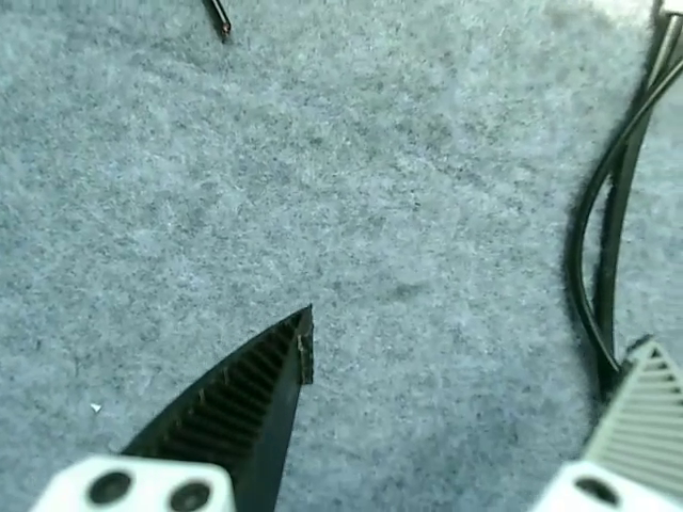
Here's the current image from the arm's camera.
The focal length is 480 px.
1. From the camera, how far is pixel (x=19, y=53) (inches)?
5.3
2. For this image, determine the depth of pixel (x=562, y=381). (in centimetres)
14.4
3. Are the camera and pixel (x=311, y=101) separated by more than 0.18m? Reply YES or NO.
NO
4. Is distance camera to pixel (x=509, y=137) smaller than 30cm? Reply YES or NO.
YES
